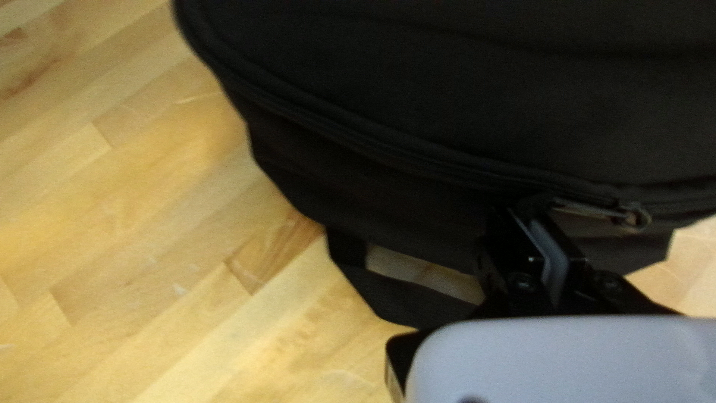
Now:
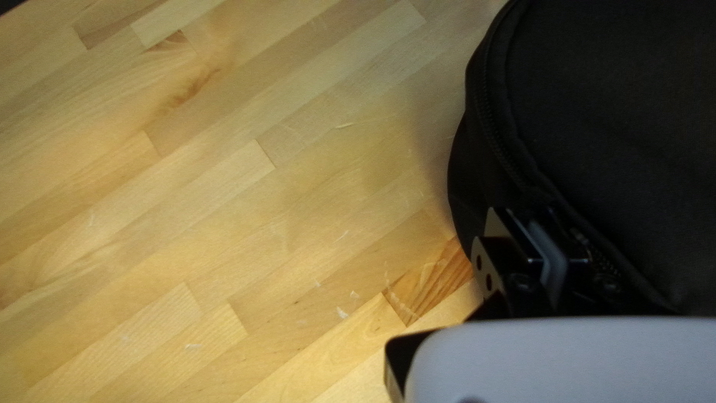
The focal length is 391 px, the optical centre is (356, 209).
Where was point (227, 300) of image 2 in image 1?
[49, 290]
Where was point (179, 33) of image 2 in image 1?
[18, 30]
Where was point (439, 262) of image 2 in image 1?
[285, 224]
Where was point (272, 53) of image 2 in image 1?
[114, 41]
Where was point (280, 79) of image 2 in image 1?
[122, 63]
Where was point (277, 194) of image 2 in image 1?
[112, 173]
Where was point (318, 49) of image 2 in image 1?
[162, 33]
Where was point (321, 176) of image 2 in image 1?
[161, 151]
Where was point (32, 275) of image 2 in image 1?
out of view
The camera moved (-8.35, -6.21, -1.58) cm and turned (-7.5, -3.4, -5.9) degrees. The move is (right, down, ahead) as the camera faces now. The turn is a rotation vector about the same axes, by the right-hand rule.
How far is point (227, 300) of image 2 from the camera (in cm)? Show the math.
In image 1: (49, 290)
Lens distortion: small
Without the rotation = (49, 290) rotated by (7.5, 3.4, 5.9) degrees = (85, 207)
Disparity in x = 85 - 227 = -142 px
Pixels from centre = 85 - 356 = -271 px
Depth = (focal length × move right - pixels from centre × move ahead) / disparity = (391 × (-8.35) - (-271) × (-1.58)) / (-142) = (-3264.85 - 428.18) / (-142) = -3693.03 / (-142) = 26.0 cm
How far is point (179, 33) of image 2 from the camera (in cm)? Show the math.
In image 1: (18, 30)
Lens distortion: small
Without the rotation = (18, 30) rotated by (7.5, 3.4, 5.9) degrees = (56, -60)
Disparity in x = 56 - 179 = -123 px
Pixels from centre = 56 - 356 = -300 px
Depth = (focal length × move right - pixels from centre × move ahead) / disparity = (391 × (-8.35) - (-300) × (-1.58)) / (-123) = (-3264.85 - 474) / (-123) = -3738.85 / (-123) = 30.4 cm
